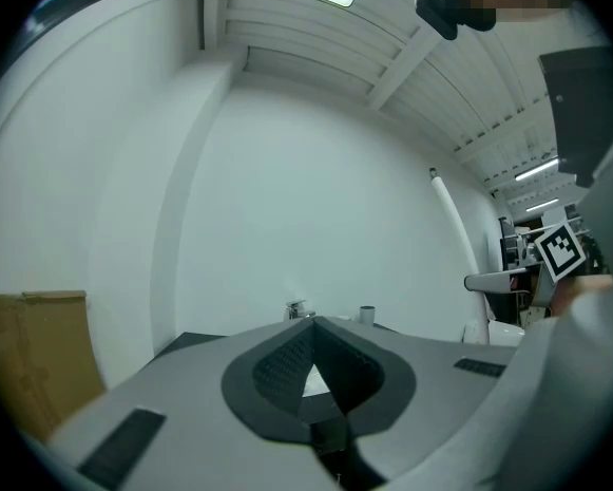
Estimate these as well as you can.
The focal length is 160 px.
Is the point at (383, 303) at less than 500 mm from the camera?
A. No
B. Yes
A

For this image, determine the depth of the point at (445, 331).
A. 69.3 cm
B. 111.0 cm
B

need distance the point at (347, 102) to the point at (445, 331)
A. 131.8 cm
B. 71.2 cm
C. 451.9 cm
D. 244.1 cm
D

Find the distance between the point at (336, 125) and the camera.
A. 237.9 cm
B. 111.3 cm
B

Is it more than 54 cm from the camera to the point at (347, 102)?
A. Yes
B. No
A

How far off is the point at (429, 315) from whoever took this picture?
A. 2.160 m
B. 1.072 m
B

